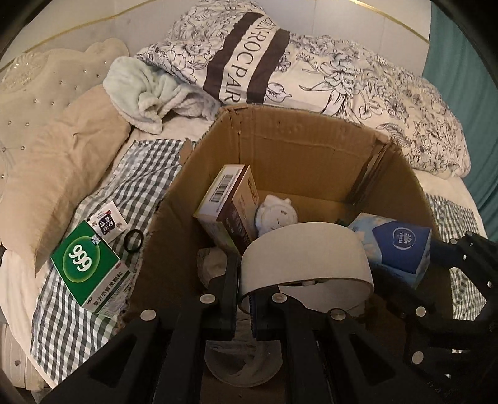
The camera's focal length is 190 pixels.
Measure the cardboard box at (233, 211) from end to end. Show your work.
Real size ≈ 7.5 cm
Opposite edges: (214, 242), (253, 180)
Size in the image = √((253 − 214)² + (242 − 180)²) = 73 px
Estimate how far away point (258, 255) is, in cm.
9.2
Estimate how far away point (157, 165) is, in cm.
35.3
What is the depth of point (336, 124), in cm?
18.9
